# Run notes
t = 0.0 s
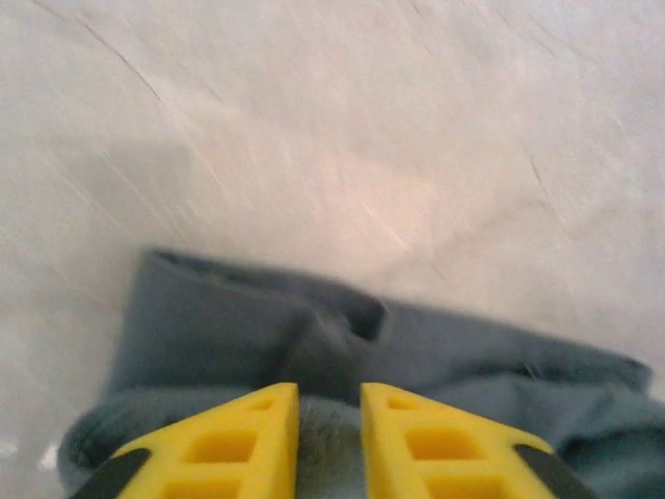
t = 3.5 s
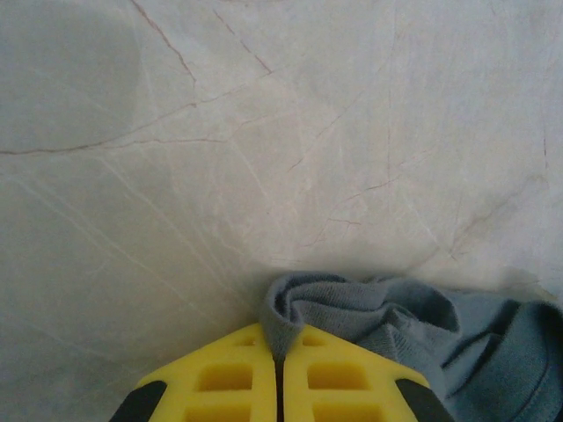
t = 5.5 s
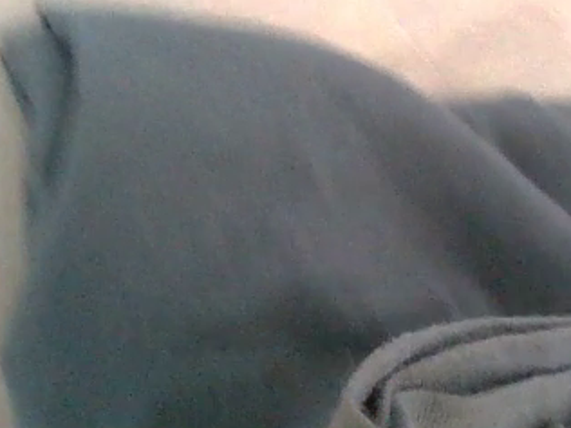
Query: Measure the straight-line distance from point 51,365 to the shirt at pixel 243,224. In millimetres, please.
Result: 60 mm
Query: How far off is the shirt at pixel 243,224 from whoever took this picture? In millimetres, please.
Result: 200 mm
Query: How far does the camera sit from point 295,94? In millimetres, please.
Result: 208 mm
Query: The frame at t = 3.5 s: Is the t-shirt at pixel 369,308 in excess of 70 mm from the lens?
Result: yep
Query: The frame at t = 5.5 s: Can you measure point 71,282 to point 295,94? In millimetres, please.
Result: 81 mm
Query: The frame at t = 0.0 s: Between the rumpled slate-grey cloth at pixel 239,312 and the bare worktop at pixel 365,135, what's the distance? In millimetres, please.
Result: 77 mm
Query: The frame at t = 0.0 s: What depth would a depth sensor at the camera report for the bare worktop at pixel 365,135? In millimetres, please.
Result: 148 mm
